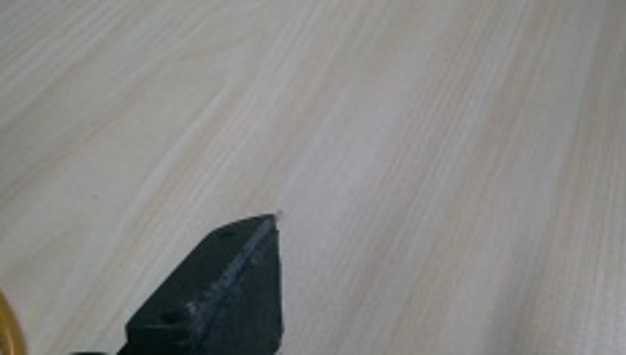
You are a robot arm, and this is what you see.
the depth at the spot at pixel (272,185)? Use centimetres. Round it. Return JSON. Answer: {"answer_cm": 19}
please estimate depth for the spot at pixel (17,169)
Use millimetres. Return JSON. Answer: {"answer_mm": 206}
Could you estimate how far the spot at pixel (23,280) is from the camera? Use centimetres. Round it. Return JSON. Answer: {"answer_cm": 18}
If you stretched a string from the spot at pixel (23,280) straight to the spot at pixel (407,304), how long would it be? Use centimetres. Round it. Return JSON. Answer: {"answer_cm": 11}
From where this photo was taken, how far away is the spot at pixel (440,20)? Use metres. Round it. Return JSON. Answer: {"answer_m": 0.23}
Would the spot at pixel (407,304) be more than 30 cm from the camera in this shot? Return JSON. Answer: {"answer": false}
